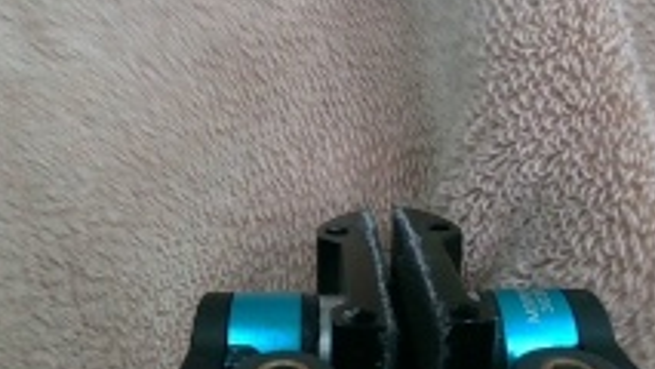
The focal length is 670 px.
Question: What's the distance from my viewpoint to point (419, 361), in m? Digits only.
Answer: 0.087

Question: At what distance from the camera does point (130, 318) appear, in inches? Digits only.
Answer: 5.5

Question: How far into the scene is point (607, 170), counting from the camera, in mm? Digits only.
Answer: 103

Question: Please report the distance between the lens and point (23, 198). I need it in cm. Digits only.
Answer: 16.0

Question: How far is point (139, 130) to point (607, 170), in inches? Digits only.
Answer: 4.3

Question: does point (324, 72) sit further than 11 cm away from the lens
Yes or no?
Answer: Yes.

